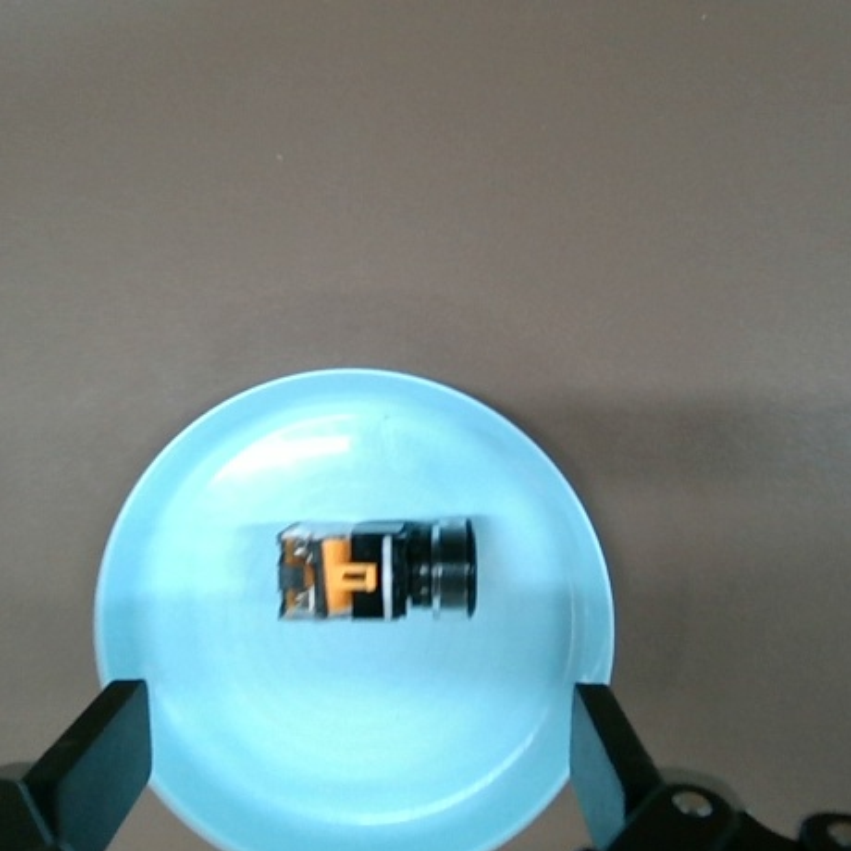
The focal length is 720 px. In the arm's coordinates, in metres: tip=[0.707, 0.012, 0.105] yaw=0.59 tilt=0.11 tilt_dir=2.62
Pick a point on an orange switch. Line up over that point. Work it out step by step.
Orange switch: pixel (372, 570)
Spot straight below the gripper: (392, 622)
Error right in the picture ≈ -0.003 m
Error up in the picture ≈ 0.024 m
Picture right, in the arm's axes = (cos(yaw), sin(yaw)) = (cos(0.59), sin(0.59)) = (0.831, 0.556)
Picture up, in the arm's axes = (-sin(yaw), cos(yaw)) = (-0.556, 0.831)
Move = error right × picture right + error up × picture up = -0.003 × (0.831, 0.556) + 0.024 × (-0.556, 0.831) = (-0.016, 0.018) m
Goal = tip + move = (0.707, 0.012) + (-0.016, 0.018) = (0.691, 0.030) m
Length of the move = √((-0.016)² + 0.018²) = 0.024 m
Lined up to begin with (within 0.02 m)? 0.024 ≥ 0.02, so no
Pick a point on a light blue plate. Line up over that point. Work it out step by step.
Light blue plate: pixel (363, 777)
Spot straight below the gripper: (392, 622)
Error right in the picture ≈ -0.012 m
Error up in the picture ≈ -0.059 m
Picture right, in the arm's axes = (cos(yaw), sin(yaw)) = (cos(0.59), sin(0.59)) = (0.831, 0.556)
Picture up, in the arm's axes = (-sin(yaw), cos(yaw)) = (-0.556, 0.831)
Move = error right × picture right + error up × picture up = -0.012 × (0.831, 0.556) + (-0.059) × (-0.556, 0.831) = (0.023, -0.056) m
Goal = tip + move = (0.707, 0.012) + (0.023, -0.056) = (0.730, -0.044) m
Length of the move = √(0.023² + (-0.056)²) = 0.061 m
Lined up to begin with (within 0.02 m)? 0.061 ≥ 0.02, so no
